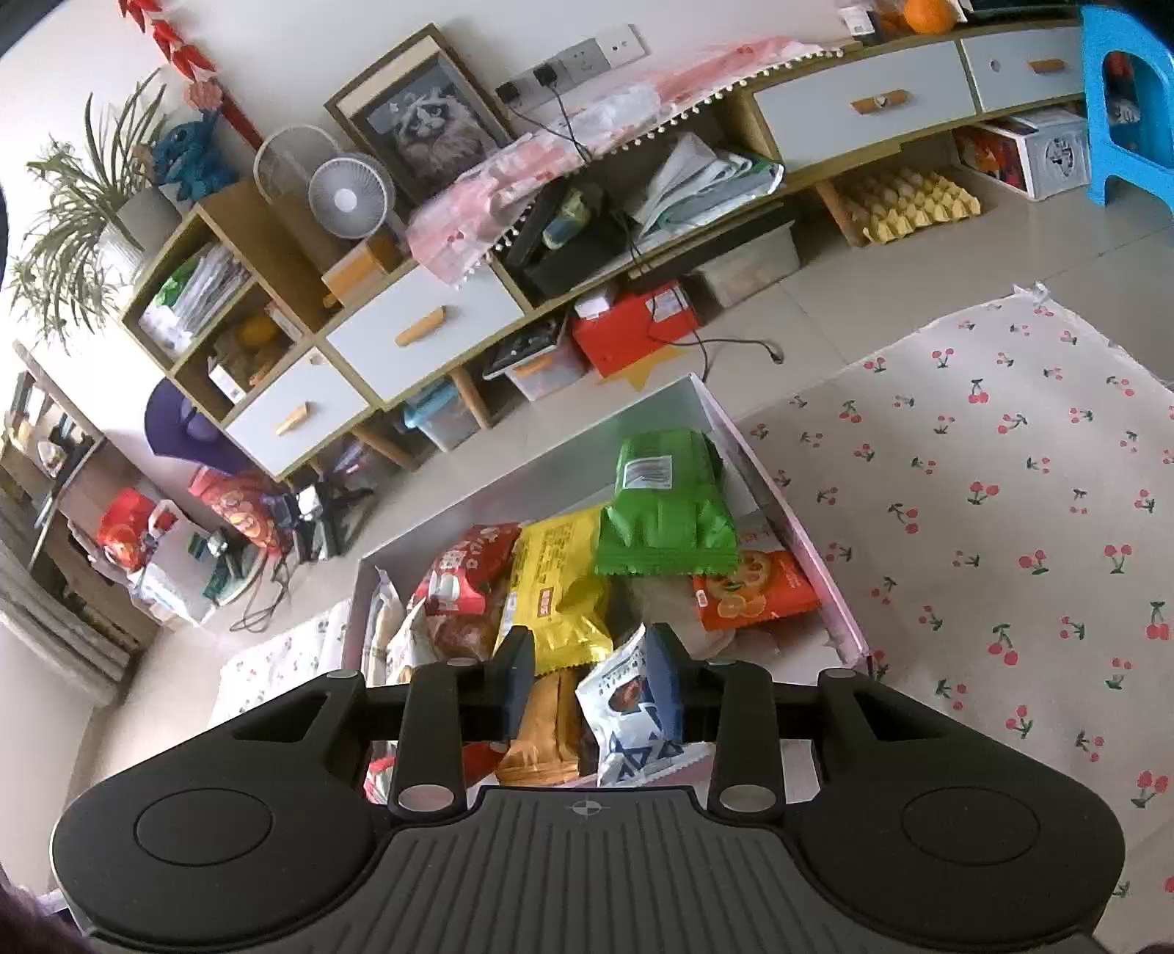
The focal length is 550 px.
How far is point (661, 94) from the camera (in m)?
0.73
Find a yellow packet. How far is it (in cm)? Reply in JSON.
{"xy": [556, 597], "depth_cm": 23.6}
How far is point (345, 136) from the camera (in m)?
0.90
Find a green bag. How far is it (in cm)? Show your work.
Location: (666, 521)
Endpoints: (611, 502), (724, 502)
Span in pixels = 724 − 611 = 113 px
True span ≈ 4.5 cm
Depth = focal length × true span / span in pixels = 550 × 4.5 / 113 = 21.9 cm
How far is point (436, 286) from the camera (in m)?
0.92
